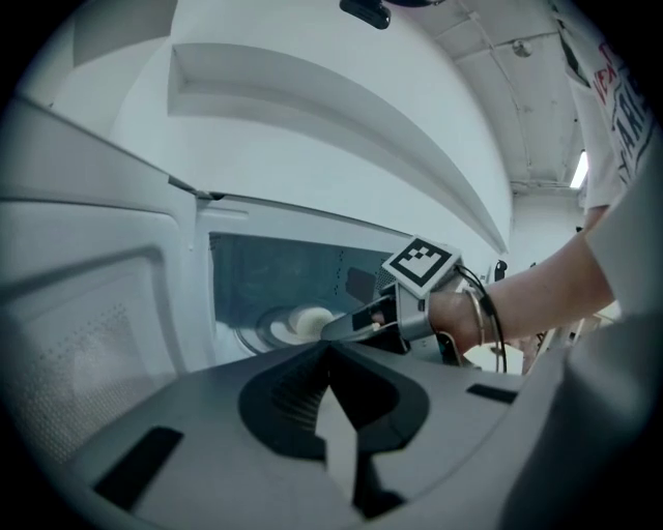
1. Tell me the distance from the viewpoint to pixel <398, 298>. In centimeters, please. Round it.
Roughly 15cm.
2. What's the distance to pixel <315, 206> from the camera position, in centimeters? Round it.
Roughly 49cm.
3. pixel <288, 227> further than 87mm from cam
Yes.
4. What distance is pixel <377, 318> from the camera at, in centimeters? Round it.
Roughly 17cm.
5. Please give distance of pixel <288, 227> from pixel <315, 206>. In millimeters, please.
Roughly 383mm.
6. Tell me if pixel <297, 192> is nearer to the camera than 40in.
Yes.
